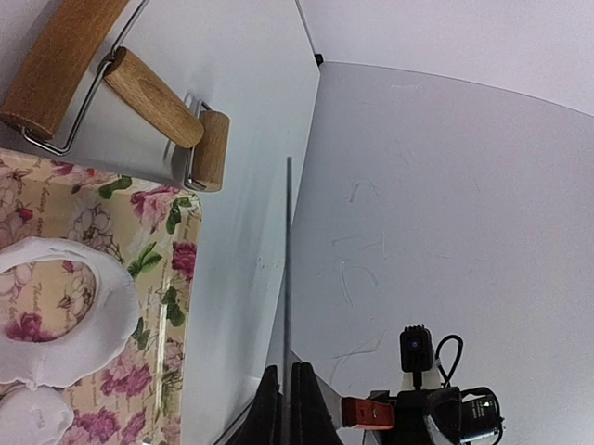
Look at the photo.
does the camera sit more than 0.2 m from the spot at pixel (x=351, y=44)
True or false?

true

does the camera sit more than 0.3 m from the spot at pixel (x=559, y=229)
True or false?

true

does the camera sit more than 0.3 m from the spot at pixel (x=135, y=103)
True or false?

false

